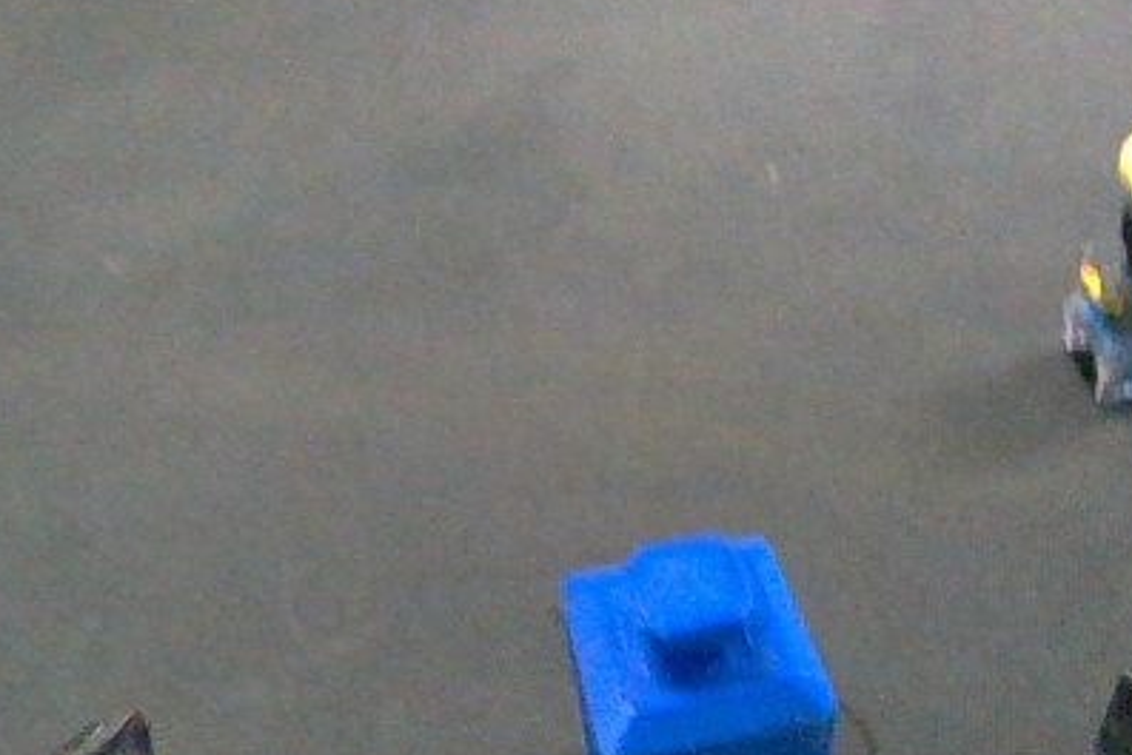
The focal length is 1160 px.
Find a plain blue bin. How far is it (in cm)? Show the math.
Position in the image: (708, 710)
Endpoints: (586, 741), (832, 692)
Apparent size = sqrt((832 - 586)**2 + (741 - 692)**2) = 251 px
Actual size ~ 4.6 cm
Distance = focal length * actual size / apparent size = 1160 * 4.6 / 251 = 21.3 cm
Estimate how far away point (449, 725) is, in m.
0.30
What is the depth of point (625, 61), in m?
0.58
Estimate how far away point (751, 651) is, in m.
0.22
